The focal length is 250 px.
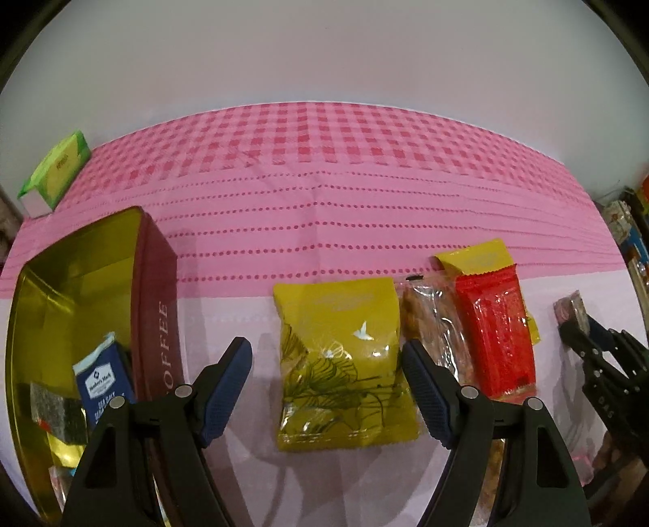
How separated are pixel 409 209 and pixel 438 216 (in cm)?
2.7

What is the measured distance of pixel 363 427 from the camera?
108mm

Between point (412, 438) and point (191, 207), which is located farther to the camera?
point (191, 207)

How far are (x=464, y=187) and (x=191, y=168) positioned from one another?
287 millimetres

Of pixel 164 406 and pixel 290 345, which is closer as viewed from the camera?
pixel 164 406

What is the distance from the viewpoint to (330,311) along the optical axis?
0.132 m

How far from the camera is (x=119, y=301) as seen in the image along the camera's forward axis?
140 millimetres

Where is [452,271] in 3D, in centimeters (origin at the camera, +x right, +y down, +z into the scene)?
(8.9, -0.2, 15.7)

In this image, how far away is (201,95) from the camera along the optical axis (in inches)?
10.28

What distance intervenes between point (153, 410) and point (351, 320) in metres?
0.100

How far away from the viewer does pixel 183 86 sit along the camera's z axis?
0.240 m

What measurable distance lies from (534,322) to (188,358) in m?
0.254

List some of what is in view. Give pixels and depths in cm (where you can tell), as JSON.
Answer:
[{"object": "blue packet", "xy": [104, 381]}, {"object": "red packet", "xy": [497, 337], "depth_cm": 12.0}, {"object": "gold tin", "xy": [61, 284]}, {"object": "green box", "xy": [55, 172]}, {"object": "yellow snack bag", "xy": [345, 365], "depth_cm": 11.7}]

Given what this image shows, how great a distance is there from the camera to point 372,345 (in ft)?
0.394

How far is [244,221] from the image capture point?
0.597ft

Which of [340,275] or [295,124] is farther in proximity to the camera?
[295,124]

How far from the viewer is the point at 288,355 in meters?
0.127

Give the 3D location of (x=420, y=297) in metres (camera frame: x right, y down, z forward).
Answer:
(0.055, 0.013, 0.136)
